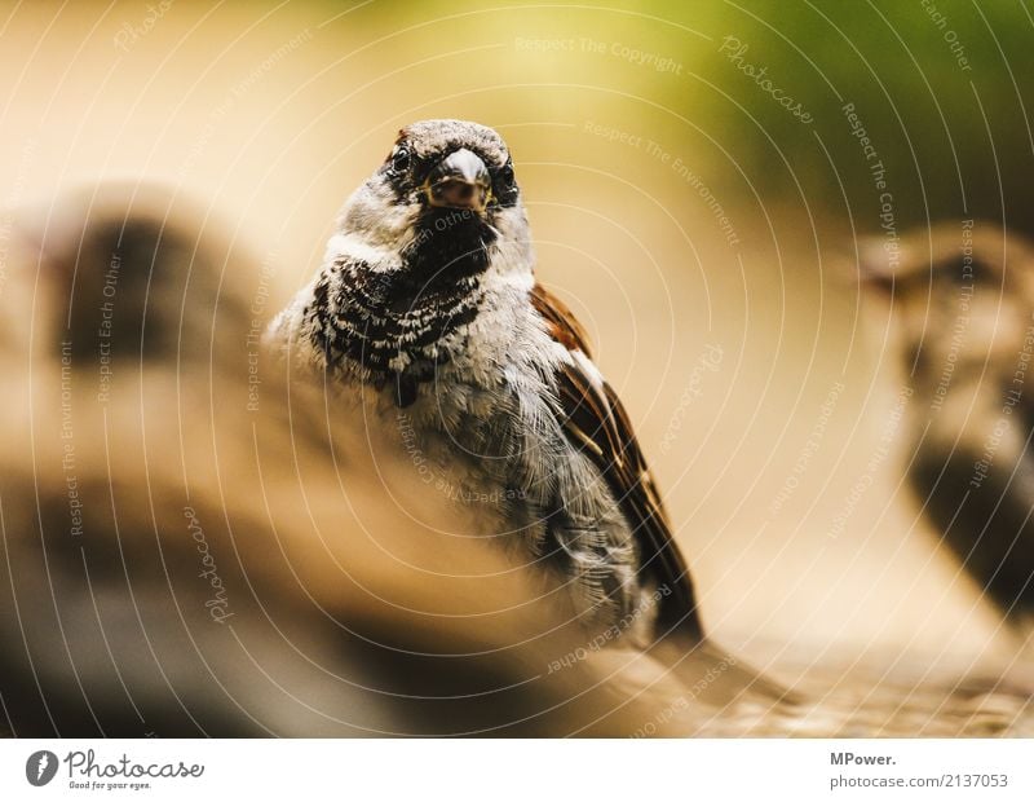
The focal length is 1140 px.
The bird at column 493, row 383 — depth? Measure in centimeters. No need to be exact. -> About 20 centimetres from the camera.
